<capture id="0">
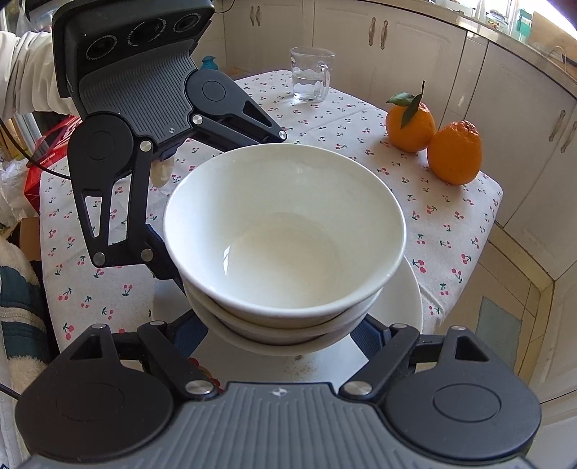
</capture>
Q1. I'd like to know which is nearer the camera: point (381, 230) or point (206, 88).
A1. Point (381, 230).

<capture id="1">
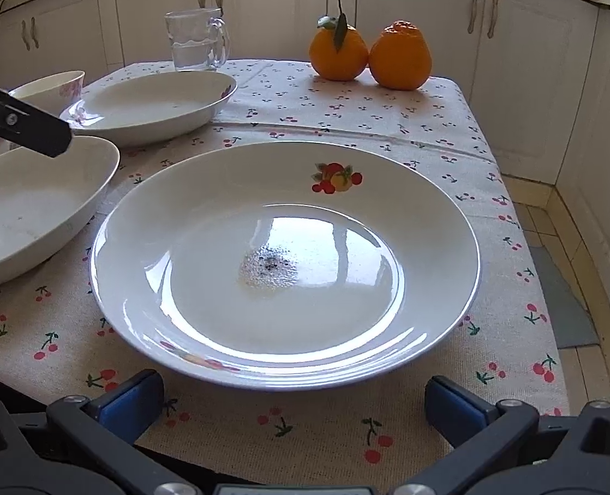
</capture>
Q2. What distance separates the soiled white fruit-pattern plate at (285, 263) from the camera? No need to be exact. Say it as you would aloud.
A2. Twenty-one centimetres.

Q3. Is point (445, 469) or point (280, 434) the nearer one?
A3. Point (445, 469).

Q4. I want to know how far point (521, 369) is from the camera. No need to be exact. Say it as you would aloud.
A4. Sixteen centimetres.

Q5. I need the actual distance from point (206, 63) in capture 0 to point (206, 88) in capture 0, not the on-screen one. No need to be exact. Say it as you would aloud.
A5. One hundred sixty-nine centimetres.

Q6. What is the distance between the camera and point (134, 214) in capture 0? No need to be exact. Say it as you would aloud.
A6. Thirteen centimetres.

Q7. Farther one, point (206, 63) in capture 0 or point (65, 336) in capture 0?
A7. Point (206, 63) in capture 0.

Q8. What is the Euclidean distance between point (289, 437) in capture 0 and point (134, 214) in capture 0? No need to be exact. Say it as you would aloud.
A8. Thirteen centimetres.

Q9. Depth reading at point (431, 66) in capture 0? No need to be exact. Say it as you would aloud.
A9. Seventy-four centimetres.

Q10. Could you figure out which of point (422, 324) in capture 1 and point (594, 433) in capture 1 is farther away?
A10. Point (422, 324) in capture 1.

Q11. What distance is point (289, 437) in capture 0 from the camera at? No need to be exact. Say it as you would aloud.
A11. Four centimetres.

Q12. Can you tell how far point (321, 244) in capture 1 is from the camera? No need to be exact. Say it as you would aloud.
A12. Twenty-two centimetres.

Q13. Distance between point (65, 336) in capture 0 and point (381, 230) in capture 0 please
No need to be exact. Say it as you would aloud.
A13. Twenty-six centimetres.

